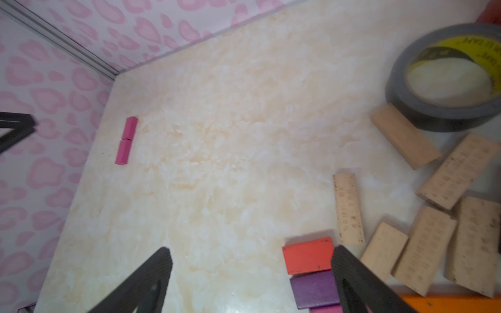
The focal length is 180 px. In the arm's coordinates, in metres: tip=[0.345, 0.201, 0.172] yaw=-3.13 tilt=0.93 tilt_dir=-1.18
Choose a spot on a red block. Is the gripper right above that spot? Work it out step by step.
Red block: at (308, 256)
Going straight down, the gripper lands at: (301, 242)
Error right in the picture ≈ 0.006 m
Error up in the picture ≈ -0.014 m
Picture right, in the arm's axes = (cos(yaw), sin(yaw)) = (cos(-3.13), sin(-3.13)) = (-1.000, -0.012)
Picture up, in the arm's axes = (-sin(yaw), cos(yaw)) = (0.012, -1.000)
Move = error right × picture right + error up × picture up = 0.006 × (-1.000, -0.012) + (-0.014) × (0.012, -1.000) = (-0.006, 0.014) m
Target = tip + move = (0.345, 0.201) + (-0.006, 0.014) = (0.339, 0.215) m
Length of the move = √((-0.006)² + 0.014²) = 0.015 m
Lined up (within 0.02 m)? 0.015 < 0.02, so yes
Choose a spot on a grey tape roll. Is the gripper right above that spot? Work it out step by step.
Grey tape roll: at (445, 80)
Going straight down, the gripper lands at: (301, 242)
Error right in the picture ≈ 0.184 m
Error up in the picture ≈ 0.171 m
Picture right, in the arm's axes = (cos(yaw), sin(yaw)) = (cos(-3.13), sin(-3.13)) = (-1.000, -0.012)
Picture up, in the arm's axes = (-sin(yaw), cos(yaw)) = (0.012, -1.000)
Move = error right × picture right + error up × picture up = 0.184 × (-1.000, -0.012) + 0.171 × (0.012, -1.000) = (-0.182, -0.173) m
Target = tip + move = (0.345, 0.201) + (-0.182, -0.173) = (0.163, 0.028) m
Length of the move = √((-0.182)² + (-0.173)²) = 0.251 m
Lined up (within 0.02 m)? 0.251 ≥ 0.02, so no
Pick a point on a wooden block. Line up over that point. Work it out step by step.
Wooden block: at (404, 135)
Going straight down, the gripper lands at: (301, 242)
Error right in the picture ≈ 0.127 m
Error up in the picture ≈ 0.110 m
Picture right, in the arm's axes = (cos(yaw), sin(yaw)) = (cos(-3.13), sin(-3.13)) = (-1.000, -0.012)
Picture up, in the arm's axes = (-sin(yaw), cos(yaw)) = (0.012, -1.000)
Move = error right × picture right + error up × picture up = 0.127 × (-1.000, -0.012) + 0.110 × (0.012, -1.000) = (-0.126, -0.112) m
Target = tip + move = (0.345, 0.201) + (-0.126, -0.112) = (0.219, 0.089) m
Length of the move = √((-0.126)² + (-0.112)²) = 0.169 m
Lined up before moving (within 0.02 m)? 0.169 ≥ 0.02, so no
